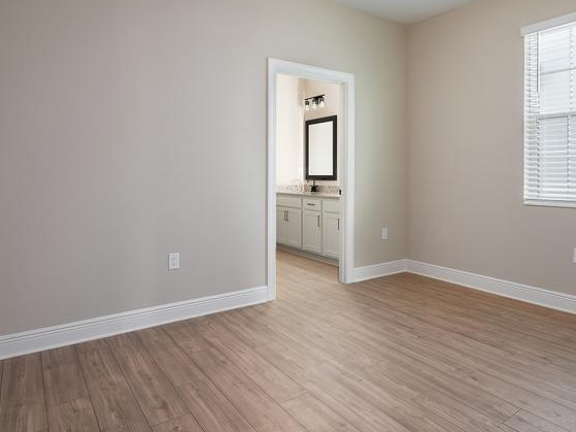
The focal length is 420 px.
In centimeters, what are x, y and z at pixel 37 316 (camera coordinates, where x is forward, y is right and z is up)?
(303, -154, -61)

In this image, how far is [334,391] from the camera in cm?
231

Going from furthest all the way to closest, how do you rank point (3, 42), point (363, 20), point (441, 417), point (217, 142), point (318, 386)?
1. point (363, 20)
2. point (217, 142)
3. point (3, 42)
4. point (318, 386)
5. point (441, 417)

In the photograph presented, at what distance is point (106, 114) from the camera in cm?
312

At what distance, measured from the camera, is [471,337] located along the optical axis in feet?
9.40

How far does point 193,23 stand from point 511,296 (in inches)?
141

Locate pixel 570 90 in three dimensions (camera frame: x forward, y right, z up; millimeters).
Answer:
(3100, 2331, 1032)

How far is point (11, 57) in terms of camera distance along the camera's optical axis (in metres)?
2.83

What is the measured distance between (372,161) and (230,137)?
1661 mm

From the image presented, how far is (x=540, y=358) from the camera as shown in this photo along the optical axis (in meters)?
2.50

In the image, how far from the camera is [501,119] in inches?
142

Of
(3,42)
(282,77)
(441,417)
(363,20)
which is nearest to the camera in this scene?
(441,417)

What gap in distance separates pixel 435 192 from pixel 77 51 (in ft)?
11.2

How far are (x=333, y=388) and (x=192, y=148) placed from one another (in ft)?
6.81

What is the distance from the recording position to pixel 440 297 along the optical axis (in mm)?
3796

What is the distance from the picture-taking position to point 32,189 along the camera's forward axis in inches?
116

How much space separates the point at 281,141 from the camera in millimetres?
6655

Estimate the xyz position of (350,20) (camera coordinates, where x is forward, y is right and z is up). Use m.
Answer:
(4.16, 0.66, 2.04)

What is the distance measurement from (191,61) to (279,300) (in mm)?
2151

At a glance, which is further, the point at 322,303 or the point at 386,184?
the point at 386,184

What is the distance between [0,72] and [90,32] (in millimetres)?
586

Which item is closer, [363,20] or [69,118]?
[69,118]

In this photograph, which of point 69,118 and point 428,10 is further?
point 428,10
